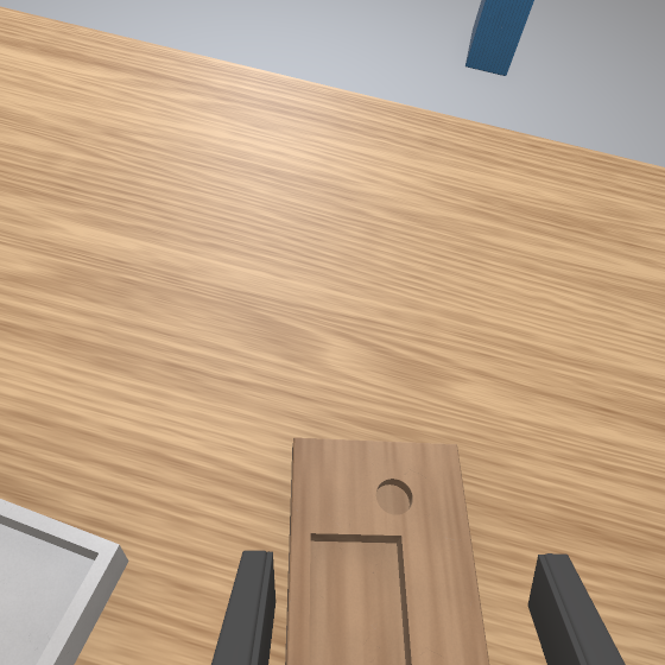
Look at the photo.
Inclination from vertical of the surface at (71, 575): 90°
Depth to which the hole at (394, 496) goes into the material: 6mm
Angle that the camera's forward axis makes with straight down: 37°
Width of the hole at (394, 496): 15mm
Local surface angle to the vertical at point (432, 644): 90°
